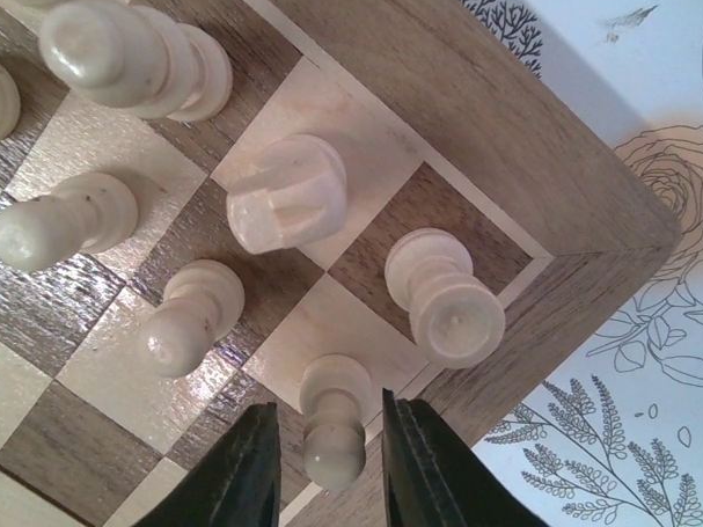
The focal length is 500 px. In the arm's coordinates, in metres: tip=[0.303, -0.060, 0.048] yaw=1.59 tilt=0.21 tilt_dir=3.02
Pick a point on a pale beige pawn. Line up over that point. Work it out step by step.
Pale beige pawn: at (337, 394)
Where the gripper would land: (341, 430)
Offset right in the image ≈ -0.001 m
Offset up in the image ≈ 0.006 m
Image right, in the arm's axes = (cos(yaw), sin(yaw)) = (cos(1.59), sin(1.59)) = (-0.019, 1.000)
Image up, in the arm's axes = (-sin(yaw), cos(yaw)) = (-1.000, -0.019)
Move = offset right × image right + offset up × image up = -0.001 × (-0.019, 1.000) + 0.006 × (-1.000, -0.019) = (-0.006, -0.001) m
Target = tip + move = (0.303, -0.060) + (-0.006, -0.001) = (0.297, -0.061) m
Length of the move = √((-0.006)² + (-0.001)²) = 0.006 m
Already lined up (within 0.02 m)? 0.006 < 0.02, so yes
